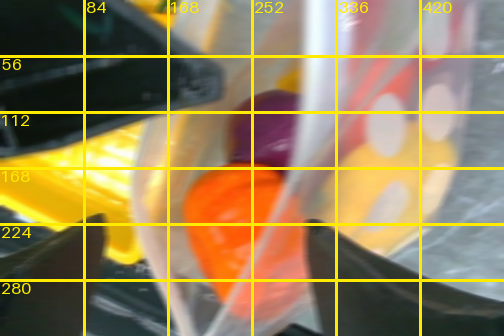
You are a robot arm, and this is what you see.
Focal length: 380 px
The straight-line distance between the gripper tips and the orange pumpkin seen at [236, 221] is 1 inch.
